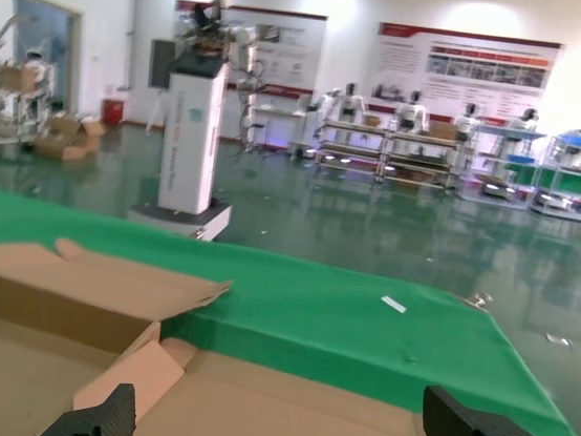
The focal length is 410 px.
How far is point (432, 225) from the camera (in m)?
4.303
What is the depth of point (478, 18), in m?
5.767
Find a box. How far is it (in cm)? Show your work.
Position in the image: (71, 138)
Endpoints: (47, 134), (98, 144)
Size in the image = √((98 − 47)² + (144 − 134)²) = 52 px
Real size ≈ 62.1 cm
Distance = focal length × real size ÷ size in the image = 410 × 62.1 ÷ 52 = 489.6 cm
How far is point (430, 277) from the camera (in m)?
2.998
